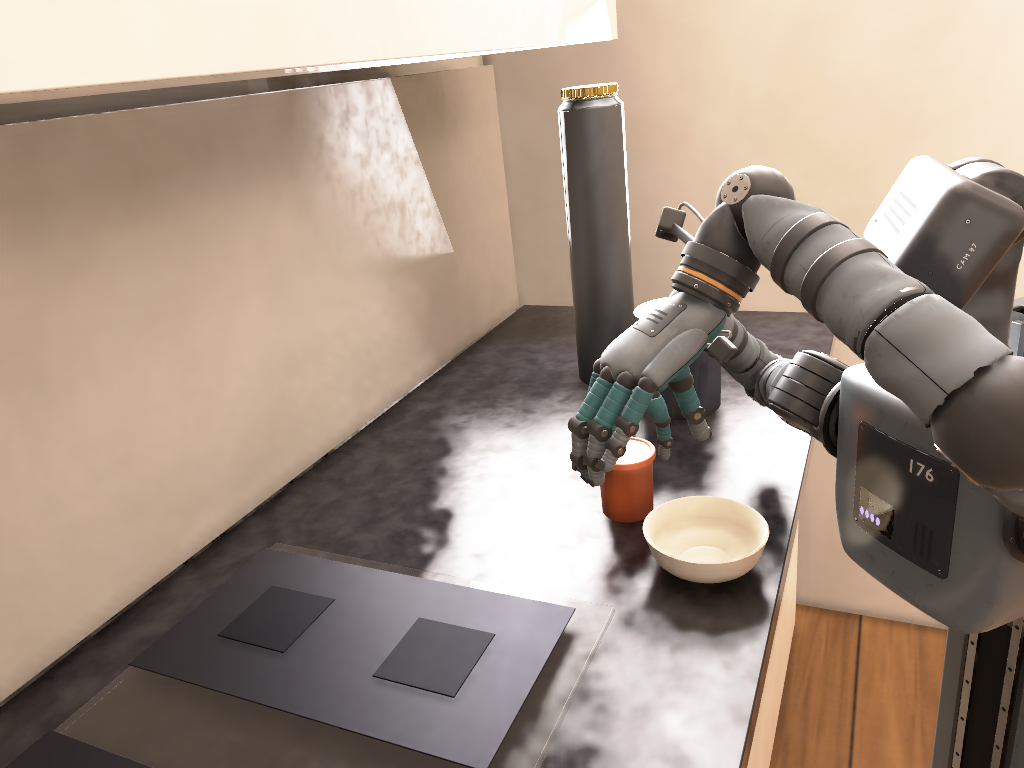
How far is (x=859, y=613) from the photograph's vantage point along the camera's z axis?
2.180 m

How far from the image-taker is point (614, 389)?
634 mm

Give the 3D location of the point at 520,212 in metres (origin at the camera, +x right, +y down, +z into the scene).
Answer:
(0.023, -0.460, 2.131)

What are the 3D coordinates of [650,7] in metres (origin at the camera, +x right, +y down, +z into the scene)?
(0.314, -0.855, 1.803)

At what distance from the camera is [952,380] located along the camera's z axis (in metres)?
0.474

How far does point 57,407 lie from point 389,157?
2.586 feet

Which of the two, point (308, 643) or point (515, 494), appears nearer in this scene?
point (308, 643)

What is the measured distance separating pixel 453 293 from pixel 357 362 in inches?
14.85

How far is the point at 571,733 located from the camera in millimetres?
769

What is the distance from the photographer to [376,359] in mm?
1498

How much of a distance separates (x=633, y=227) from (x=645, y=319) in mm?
1420

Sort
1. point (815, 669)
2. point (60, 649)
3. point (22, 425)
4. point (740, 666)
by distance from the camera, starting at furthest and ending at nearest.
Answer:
point (815, 669)
point (60, 649)
point (22, 425)
point (740, 666)

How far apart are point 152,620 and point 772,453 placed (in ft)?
2.989

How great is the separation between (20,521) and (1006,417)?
0.948 meters

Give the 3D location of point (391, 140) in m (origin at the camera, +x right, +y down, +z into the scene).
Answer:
(-0.227, -0.458, 1.495)

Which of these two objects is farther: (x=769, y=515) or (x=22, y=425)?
(x=769, y=515)

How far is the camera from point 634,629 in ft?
2.942

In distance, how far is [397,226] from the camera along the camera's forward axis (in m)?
1.532

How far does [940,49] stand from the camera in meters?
1.612

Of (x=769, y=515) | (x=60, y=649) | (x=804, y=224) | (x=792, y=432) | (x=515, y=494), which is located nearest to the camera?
(x=804, y=224)

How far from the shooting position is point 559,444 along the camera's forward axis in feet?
4.399

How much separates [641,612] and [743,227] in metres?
0.489
